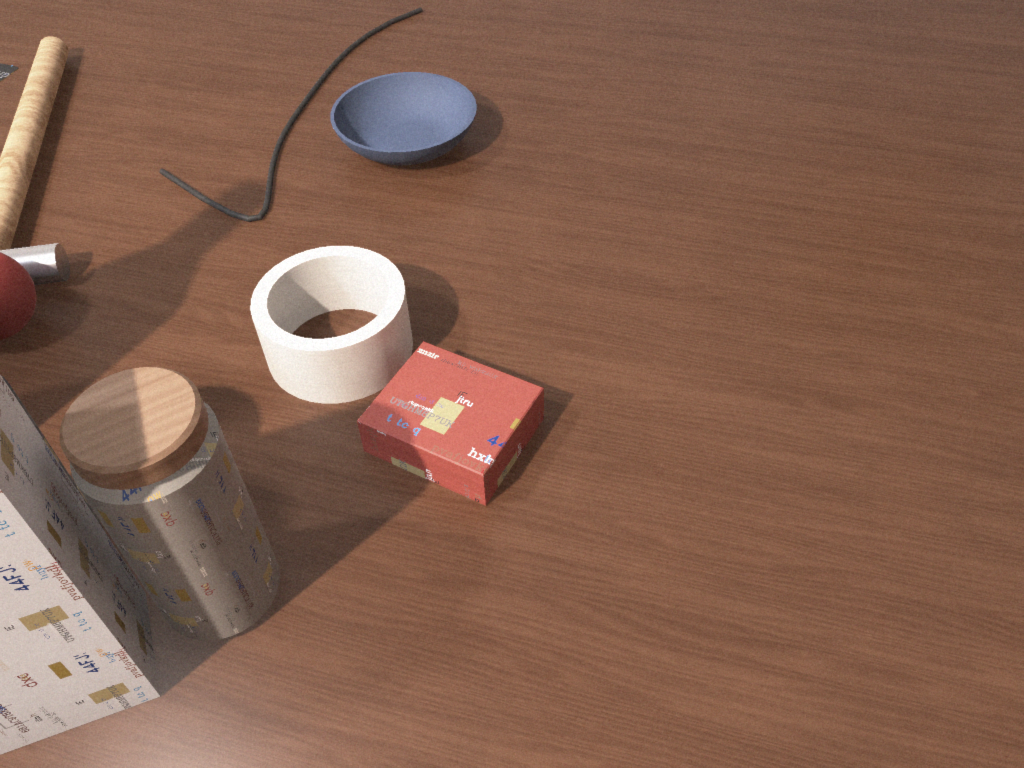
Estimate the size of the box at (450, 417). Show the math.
True size ~ 8.9 cm
Edge pixels: (384, 388), (522, 450)
Size in pixels = sqrt((522 - 384)**2 + (450 - 388)**2) = 151 px
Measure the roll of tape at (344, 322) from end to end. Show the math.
True size ~ 9.1 cm
Edge pixels: (258, 336), (408, 313)
Size in pixels = sqrt((408 - 258)**2 + (336 - 313)**2) = 152 px
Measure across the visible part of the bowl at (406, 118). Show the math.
True size ~ 11.6 cm
Edge pixels: (330, 118), (473, 118)
Size in pixels = 473 - 330 = 143 px
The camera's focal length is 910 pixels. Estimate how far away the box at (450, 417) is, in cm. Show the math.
Depth = focal length * true size / size in pixels = 910 * 8.9 / 151 = 53.6 cm
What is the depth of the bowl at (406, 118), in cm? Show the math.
Depth = focal length * true size / size in pixels = 910 * 11.6 / 143 = 73.8 cm
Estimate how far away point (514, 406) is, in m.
0.527
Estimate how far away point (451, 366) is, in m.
0.549
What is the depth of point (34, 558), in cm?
34.6
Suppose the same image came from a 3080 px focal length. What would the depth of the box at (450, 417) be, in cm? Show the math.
Depth = focal length * true size / size in pixels = 3080 * 8.9 / 151 = 181.5 cm
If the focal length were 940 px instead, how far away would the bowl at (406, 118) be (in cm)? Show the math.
Depth = focal length * true size / size in pixels = 940 * 11.6 / 143 = 76.3 cm
